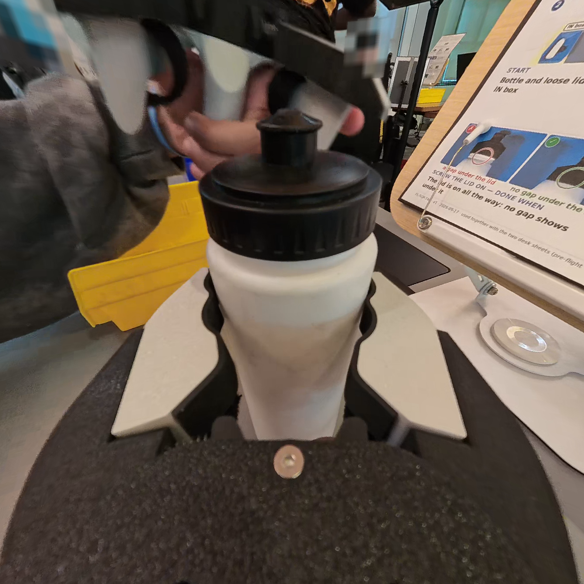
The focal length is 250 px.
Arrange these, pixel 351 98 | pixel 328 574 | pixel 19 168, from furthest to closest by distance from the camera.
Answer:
1. pixel 19 168
2. pixel 351 98
3. pixel 328 574

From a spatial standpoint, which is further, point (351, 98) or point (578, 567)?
point (578, 567)

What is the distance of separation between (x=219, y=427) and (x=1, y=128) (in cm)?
26.0

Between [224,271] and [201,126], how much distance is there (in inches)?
4.79

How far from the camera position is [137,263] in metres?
0.253

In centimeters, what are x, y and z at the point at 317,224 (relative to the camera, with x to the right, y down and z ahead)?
(0.7, -1.9, 7.0)

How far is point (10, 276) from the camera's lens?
0.702ft

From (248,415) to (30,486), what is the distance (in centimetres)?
19.3

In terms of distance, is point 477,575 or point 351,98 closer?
point 477,575

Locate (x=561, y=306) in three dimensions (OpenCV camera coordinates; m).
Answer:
(0.165, 0.009, 0.149)

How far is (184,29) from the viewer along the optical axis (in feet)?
0.436

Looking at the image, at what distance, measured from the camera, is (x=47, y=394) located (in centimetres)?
24.3

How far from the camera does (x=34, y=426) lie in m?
0.220

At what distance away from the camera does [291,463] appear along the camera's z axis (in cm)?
5.1

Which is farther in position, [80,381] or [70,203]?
[80,381]

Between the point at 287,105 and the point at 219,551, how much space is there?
19.5 centimetres

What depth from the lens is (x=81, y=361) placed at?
0.892ft

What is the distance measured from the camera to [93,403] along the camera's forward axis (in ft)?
0.206

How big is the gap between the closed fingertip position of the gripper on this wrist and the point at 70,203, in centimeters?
19.5

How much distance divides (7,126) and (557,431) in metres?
0.486

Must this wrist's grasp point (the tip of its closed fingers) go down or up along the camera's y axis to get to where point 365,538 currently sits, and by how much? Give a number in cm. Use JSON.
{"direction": "down", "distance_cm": 5.1}

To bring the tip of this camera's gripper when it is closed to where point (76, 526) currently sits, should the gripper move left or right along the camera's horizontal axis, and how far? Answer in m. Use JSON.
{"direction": "left", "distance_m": 0.038}

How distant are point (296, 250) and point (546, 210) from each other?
208mm

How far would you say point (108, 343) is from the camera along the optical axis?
0.951 feet

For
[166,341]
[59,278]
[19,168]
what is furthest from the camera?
[59,278]

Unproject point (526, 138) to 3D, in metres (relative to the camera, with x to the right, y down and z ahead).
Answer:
(0.179, -0.117, 0.187)

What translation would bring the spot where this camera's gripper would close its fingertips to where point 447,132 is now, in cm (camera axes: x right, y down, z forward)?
(15.0, -14.2, 9.2)
